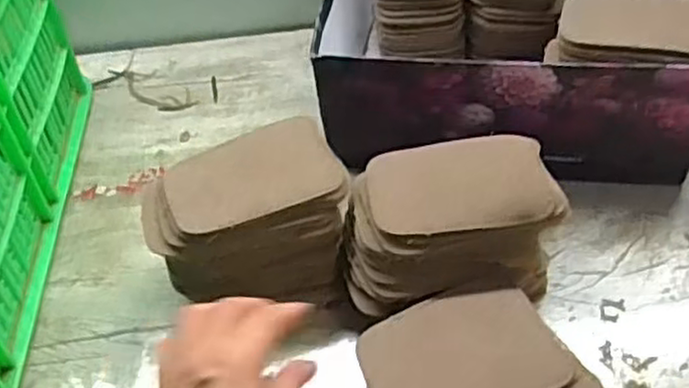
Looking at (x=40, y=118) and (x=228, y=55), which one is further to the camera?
(x=228, y=55)

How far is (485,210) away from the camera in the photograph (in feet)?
1.594

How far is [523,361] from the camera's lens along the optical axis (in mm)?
451

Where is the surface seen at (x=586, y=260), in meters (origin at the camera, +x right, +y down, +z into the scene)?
(0.188, 0.051, 0.566)

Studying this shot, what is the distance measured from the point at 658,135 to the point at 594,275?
0.415ft

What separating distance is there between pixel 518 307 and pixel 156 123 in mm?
433

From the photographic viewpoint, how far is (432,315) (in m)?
0.480

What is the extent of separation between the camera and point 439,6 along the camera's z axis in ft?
2.185

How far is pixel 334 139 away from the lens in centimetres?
63.0

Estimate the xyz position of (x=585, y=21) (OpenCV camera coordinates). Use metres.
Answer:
(0.188, -0.134, 0.565)

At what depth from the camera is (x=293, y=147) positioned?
0.537 m

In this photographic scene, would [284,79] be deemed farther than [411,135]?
Yes

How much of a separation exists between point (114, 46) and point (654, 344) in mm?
688

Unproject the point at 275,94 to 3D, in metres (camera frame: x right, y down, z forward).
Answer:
(-0.072, -0.103, 0.758)

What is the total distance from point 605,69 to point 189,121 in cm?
40.6

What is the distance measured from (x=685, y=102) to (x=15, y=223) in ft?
1.730

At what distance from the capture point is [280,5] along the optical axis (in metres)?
0.922

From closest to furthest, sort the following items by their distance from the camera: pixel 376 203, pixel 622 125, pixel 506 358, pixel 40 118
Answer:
pixel 506 358
pixel 376 203
pixel 622 125
pixel 40 118

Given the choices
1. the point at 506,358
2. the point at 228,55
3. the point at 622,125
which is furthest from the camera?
the point at 228,55

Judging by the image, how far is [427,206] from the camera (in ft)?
1.613

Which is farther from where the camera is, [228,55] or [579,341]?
[228,55]

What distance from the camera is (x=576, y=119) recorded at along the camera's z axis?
58.2cm

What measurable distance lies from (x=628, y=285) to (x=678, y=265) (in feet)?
0.144
